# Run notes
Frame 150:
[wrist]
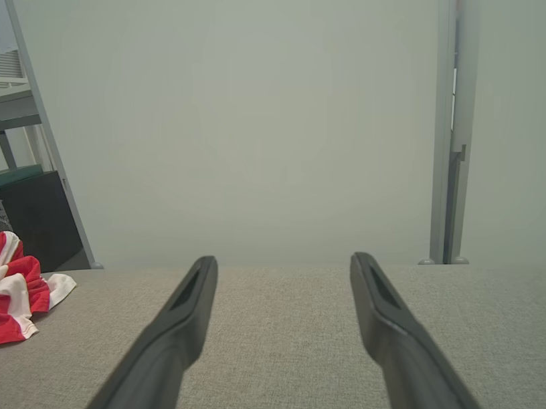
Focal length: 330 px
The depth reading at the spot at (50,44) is 837 mm.
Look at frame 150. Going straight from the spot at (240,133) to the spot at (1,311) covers 552 mm.
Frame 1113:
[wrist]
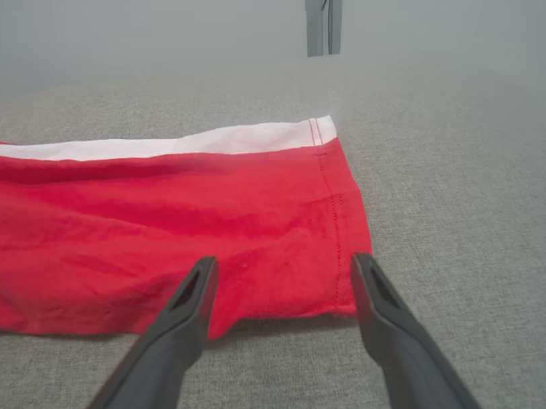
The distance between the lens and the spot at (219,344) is 147 mm.
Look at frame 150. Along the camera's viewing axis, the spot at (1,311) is 408 mm out.
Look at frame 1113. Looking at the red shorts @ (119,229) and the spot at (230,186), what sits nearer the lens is the red shorts @ (119,229).
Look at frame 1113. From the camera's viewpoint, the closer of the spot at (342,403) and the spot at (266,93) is the spot at (342,403).
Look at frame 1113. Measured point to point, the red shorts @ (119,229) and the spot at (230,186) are 67 mm apart.
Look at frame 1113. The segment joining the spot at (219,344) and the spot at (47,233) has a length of 106 mm.
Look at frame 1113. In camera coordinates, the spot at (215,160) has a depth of 217 mm.
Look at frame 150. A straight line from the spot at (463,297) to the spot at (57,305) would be 553 mm long.
